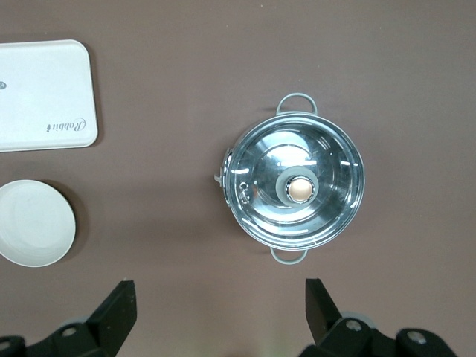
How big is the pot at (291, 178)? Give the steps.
Actual size ≈ 24.9 cm
Edges: (242, 227), (346, 134)
Size in the image = √((346 - 242)² + (227 - 134)²) = 140 px
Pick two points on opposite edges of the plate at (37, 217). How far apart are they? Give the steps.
Actual size ≈ 19.2 cm
Edges: (37, 181), (37, 266)
Size in the image = 266 - 181 = 85 px
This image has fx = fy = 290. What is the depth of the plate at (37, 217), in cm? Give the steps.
Depth = focal length × actual size / size in the image = 290 × 19.2 / 85 = 65.5 cm
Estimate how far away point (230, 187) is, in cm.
52.9
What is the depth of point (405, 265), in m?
0.65
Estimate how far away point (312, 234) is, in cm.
55.5
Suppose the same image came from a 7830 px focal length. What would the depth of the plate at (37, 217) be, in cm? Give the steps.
Depth = focal length × actual size / size in the image = 7830 × 19.2 / 85 = 1768.7 cm
